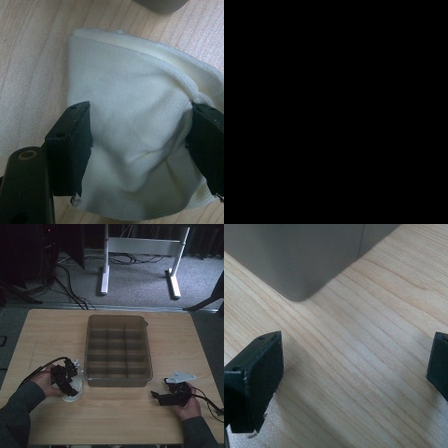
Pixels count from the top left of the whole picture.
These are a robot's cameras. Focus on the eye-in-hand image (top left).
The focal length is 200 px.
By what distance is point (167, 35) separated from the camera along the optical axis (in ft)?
0.358

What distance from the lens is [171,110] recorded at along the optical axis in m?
0.093

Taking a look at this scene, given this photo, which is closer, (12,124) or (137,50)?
(137,50)

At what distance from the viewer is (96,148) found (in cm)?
9.9

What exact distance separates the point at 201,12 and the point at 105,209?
0.115 meters

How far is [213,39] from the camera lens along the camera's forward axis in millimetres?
110

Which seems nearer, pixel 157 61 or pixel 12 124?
pixel 157 61

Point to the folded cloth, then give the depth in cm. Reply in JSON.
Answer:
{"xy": [143, 135], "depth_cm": 9.4}

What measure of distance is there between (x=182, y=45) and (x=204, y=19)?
2.0 centimetres

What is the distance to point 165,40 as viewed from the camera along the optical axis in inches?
4.22

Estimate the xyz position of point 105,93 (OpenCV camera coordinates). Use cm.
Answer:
(-0.3, -0.9, 9.6)

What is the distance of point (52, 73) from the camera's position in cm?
11.1

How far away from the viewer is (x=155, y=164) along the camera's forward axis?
0.317 ft

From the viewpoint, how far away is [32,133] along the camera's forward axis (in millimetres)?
113

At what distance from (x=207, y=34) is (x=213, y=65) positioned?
0.061 ft

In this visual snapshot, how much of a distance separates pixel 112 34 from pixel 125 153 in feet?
0.185

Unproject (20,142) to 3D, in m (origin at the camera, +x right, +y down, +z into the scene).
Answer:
(-0.050, 0.017, 0.114)
